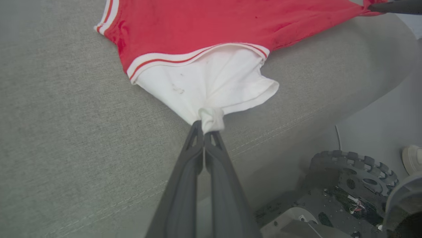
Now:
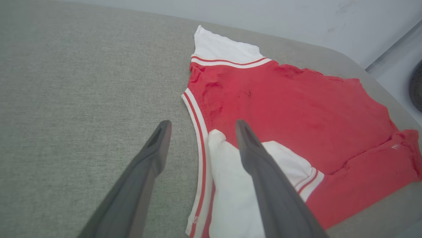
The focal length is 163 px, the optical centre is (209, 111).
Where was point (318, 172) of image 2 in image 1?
[265, 50]
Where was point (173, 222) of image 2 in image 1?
[134, 112]
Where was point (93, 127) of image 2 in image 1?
[40, 57]
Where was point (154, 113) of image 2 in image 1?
[95, 33]
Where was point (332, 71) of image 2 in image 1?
out of view
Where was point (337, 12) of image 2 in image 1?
out of view
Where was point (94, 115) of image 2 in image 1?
[38, 48]
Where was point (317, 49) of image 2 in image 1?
out of view
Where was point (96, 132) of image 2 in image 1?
[44, 60]
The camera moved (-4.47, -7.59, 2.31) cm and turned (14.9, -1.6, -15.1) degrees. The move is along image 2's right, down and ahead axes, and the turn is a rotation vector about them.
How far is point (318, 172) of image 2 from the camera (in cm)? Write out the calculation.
Match in image 1: (265, 50)
Lens distortion: small
With the camera's turn undone = (265, 50) rotated by (-14.9, 1.6, 15.1) degrees = (275, 110)
Shift in y = 110 − 172 = -62 px
Pixels from centre = 110 − 111 = -1 px
Depth = (focal length × move down − pixels from centre × move ahead) / shift = (163 × (-7.59) − (-1) × 2.31) / (-62) = (-1237.17 − (-2.31)) / (-62) = -1234.86 / (-62) = 19.9 cm
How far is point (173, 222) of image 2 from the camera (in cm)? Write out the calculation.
Match in image 1: (134, 112)
Lens distortion: small
With the camera's turn undone = (134, 112) rotated by (-14.9, 1.6, 15.1) degrees = (135, 135)
Shift in y = 135 − 222 = -87 px
Pixels from centre = 135 − 111 = 24 px
Depth = (focal length × move down − pixels from centre × move ahead) / shift = (163 × (-7.59) − 24 × 2.31) / (-87) = (-1237.17 − 55.44) / (-87) = -1292.61 / (-87) = 14.9 cm
